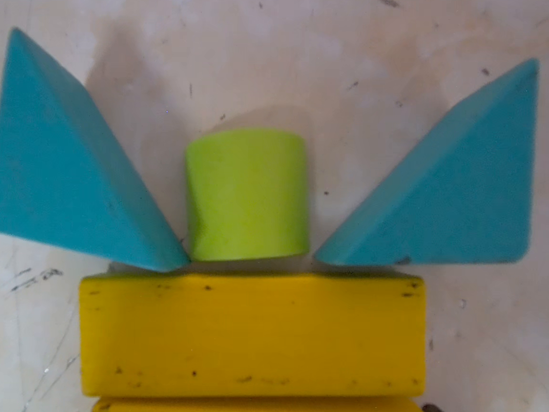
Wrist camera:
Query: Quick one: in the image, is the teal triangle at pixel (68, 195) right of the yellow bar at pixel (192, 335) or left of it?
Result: left
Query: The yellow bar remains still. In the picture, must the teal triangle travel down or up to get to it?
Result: down
